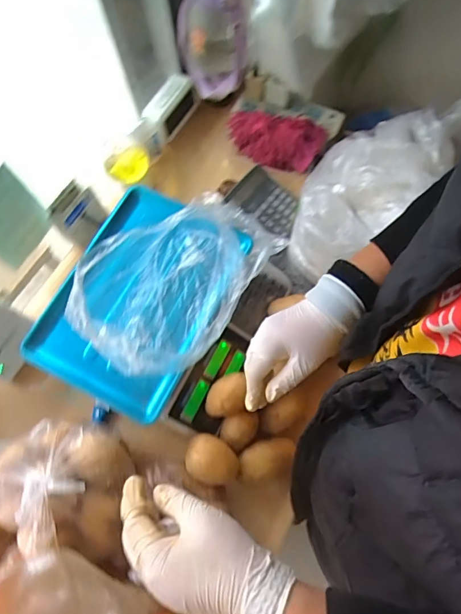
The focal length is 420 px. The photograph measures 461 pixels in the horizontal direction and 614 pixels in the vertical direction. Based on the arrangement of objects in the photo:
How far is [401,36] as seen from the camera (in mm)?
894

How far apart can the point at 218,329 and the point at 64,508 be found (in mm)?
290

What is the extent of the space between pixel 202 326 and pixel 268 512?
0.33 m

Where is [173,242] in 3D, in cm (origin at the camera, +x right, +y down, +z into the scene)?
(-9.4, -10.6, 68.4)

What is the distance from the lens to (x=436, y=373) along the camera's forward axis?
0.611 ft

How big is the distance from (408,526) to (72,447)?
1.420ft

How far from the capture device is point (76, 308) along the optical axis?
0.49 meters

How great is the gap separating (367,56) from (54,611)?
1108 millimetres

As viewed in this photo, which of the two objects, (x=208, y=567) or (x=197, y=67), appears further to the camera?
(x=197, y=67)

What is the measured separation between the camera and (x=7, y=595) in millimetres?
392

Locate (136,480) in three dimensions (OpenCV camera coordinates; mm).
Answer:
(-85, 157, 386)

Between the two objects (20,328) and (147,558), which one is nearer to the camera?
(147,558)

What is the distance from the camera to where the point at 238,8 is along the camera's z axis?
698 millimetres

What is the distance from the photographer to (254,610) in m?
0.29

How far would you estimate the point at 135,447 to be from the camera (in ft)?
2.37

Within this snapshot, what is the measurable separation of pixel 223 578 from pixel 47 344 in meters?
0.46

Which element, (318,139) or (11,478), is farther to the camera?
(318,139)

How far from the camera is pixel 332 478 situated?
16.01 inches

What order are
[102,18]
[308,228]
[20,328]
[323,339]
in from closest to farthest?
[323,339], [308,228], [20,328], [102,18]

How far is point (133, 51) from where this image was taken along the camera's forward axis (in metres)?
0.82

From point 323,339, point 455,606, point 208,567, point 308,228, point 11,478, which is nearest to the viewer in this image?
point 455,606

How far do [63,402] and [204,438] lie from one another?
0.42 metres

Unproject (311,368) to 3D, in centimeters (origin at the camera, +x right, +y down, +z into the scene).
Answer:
(8.4, 6.3, 43.4)
